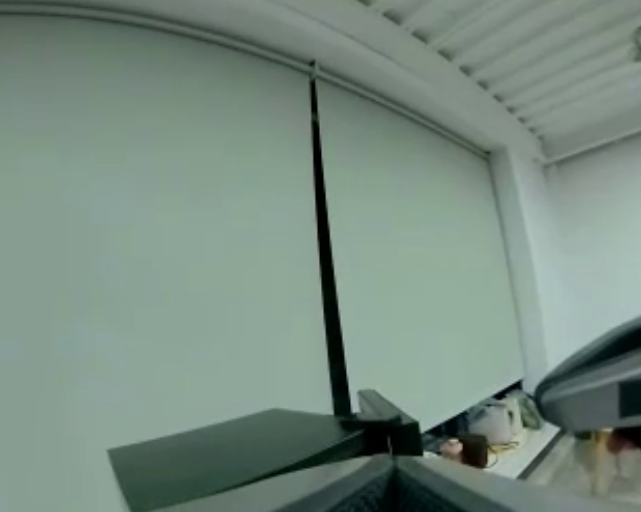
<question>What depth would a depth sensor at the camera report for the surface at (527,347)? Use a full sentence.</question>
<answer>The z-distance from the camera to the surface at (527,347) is 7.0 ft.</answer>
<question>Length of the straight line joining the surface at (579,423) and the surface at (305,125)? Use a full sentence.</question>
<answer>A straight line from the surface at (579,423) to the surface at (305,125) would be 5.6 ft long.</answer>
<question>Which would the camera see as farther away: the surface at (492,108) or the surface at (305,125)? Use a full sentence.</question>
<answer>Checking the surface at (492,108) against the surface at (305,125), the farther from the camera turns out to be the surface at (492,108).</answer>
<question>Give me the range from the camera to the surface at (534,181). Use a full sentence.</question>
<answer>By my estimate, the surface at (534,181) is 8.7 ft from the camera.</answer>
